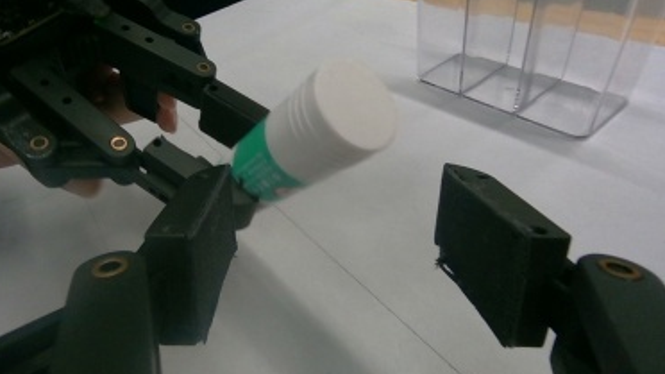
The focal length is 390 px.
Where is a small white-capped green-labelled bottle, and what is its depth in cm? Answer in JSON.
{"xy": [322, 131], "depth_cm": 9.9}
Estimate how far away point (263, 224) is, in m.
0.223
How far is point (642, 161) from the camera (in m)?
0.207
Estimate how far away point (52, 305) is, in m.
0.207
